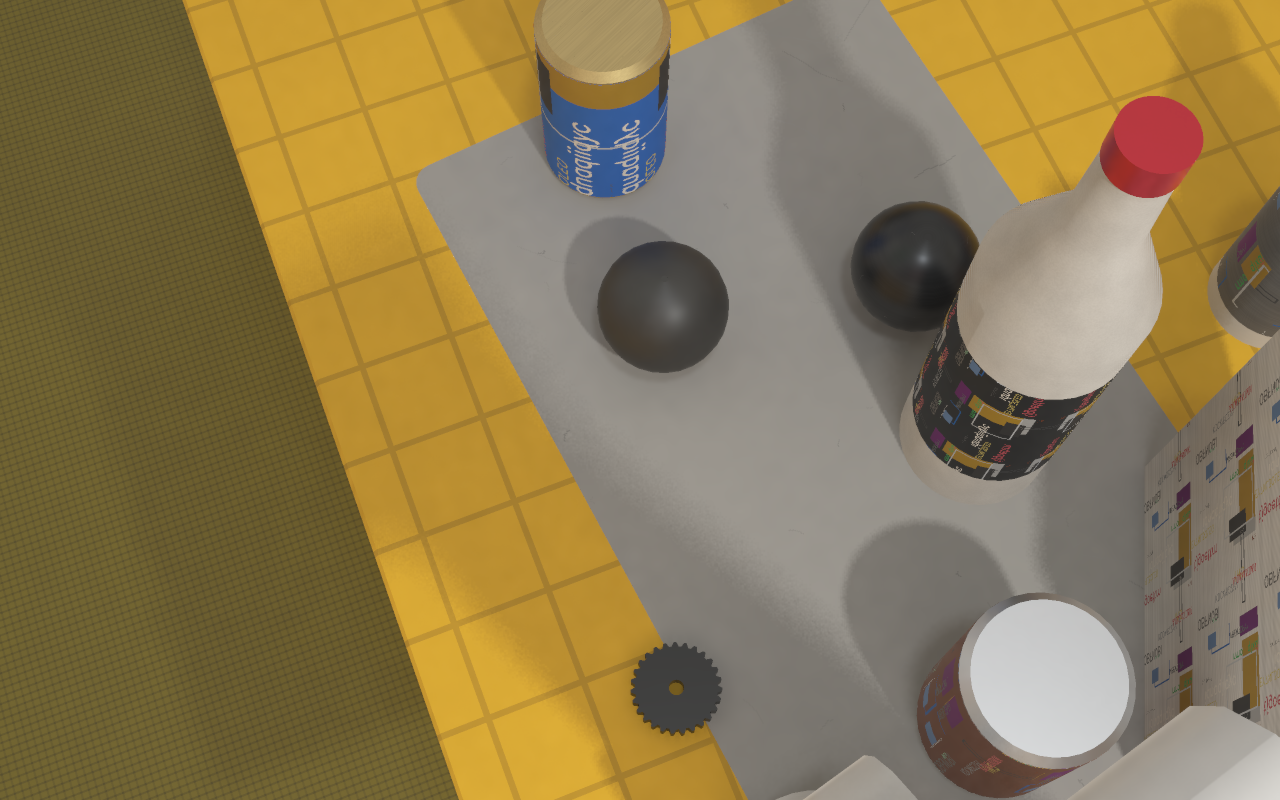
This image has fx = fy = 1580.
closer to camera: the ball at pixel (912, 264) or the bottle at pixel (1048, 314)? the bottle
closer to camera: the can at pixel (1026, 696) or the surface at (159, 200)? the can at pixel (1026, 696)
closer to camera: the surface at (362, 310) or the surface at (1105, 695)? the surface at (1105, 695)
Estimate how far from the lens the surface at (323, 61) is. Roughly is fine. approximately 89 centimeters
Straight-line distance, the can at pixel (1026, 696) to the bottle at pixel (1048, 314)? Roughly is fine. approximately 16 centimeters
